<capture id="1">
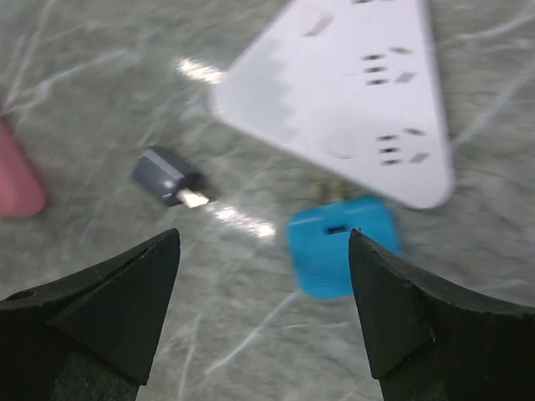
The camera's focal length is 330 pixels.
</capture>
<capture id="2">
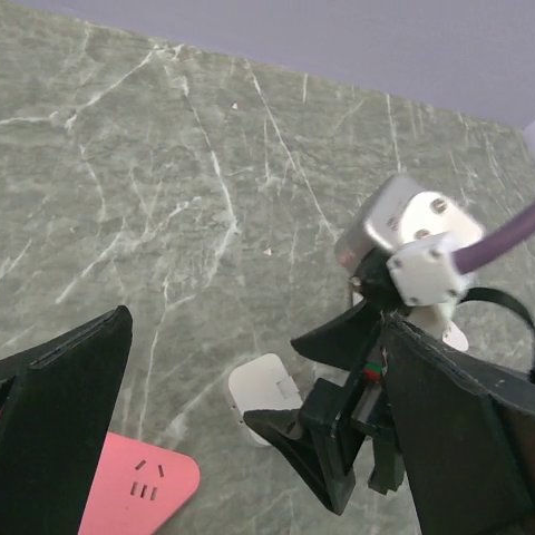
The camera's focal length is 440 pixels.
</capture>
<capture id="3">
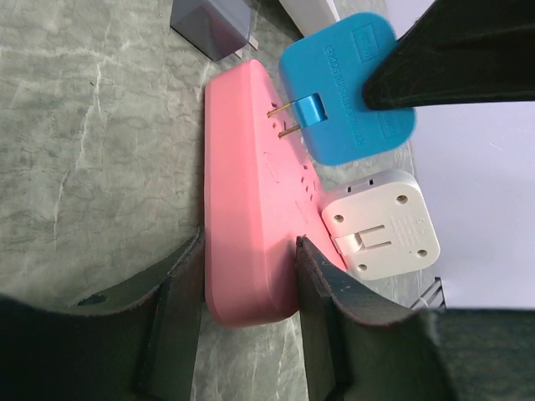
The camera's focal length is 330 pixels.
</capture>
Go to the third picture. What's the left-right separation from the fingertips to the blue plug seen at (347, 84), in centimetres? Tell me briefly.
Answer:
4.3 centimetres right, approximately.
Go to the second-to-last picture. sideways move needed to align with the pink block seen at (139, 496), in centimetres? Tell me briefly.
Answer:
Close to 7.4 centimetres left.
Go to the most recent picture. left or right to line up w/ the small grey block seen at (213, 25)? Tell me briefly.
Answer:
My answer: left.
